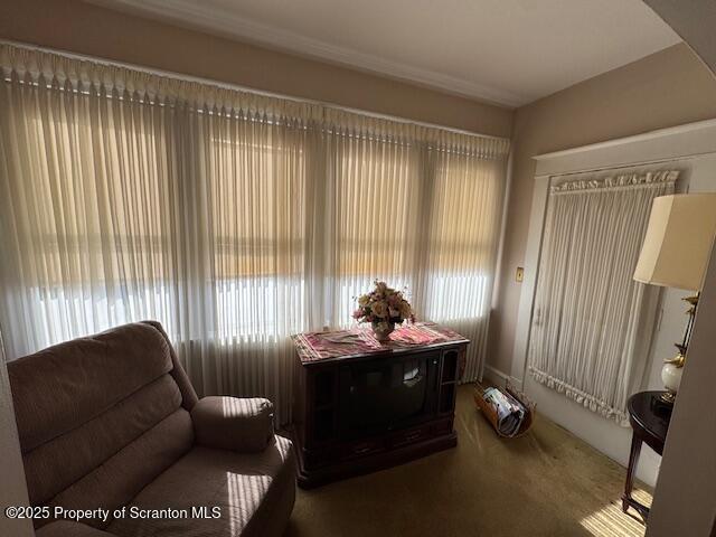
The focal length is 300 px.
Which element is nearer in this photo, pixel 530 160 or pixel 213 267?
pixel 213 267

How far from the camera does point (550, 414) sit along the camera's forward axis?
2639 millimetres

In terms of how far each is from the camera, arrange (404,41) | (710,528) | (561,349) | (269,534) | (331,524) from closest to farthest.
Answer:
(710,528)
(269,534)
(331,524)
(404,41)
(561,349)

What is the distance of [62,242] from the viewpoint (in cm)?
173

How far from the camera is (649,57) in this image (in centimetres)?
200

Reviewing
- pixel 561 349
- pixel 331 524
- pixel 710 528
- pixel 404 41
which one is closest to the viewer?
pixel 710 528

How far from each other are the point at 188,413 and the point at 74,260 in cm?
113

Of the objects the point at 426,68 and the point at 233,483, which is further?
the point at 426,68

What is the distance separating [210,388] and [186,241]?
3.50ft

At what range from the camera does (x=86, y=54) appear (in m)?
1.68

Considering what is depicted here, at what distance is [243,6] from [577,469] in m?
3.71

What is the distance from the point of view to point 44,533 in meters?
0.99

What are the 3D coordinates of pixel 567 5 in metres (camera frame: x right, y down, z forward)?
(1.14, -1.43, 1.63)

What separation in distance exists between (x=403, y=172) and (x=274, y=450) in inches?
85.6

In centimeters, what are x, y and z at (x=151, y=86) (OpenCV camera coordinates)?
(-123, -109, 179)

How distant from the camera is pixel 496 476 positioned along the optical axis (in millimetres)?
2025

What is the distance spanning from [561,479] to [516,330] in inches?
48.3

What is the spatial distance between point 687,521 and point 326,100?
2.59m

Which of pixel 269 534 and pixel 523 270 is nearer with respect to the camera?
pixel 269 534

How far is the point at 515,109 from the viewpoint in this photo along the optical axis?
2896 millimetres

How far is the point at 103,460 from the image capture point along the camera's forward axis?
4.21 feet

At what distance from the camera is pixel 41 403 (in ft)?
3.75

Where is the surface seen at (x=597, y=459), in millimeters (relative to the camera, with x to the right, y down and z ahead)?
(1783, 1417, 2223)
